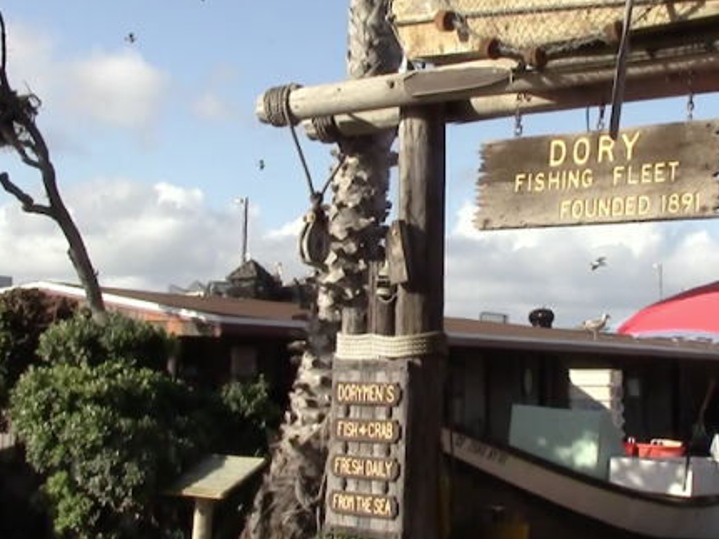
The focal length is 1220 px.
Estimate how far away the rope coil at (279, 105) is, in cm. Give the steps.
Edge pixels: (281, 84), (281, 126)
Real span ~ 27.3 cm
Span in pixels = 126 - 84 = 42 px
Distance = focal length * real span / span in pixels = 1220 * 27.3 / 42 = 793.0 cm
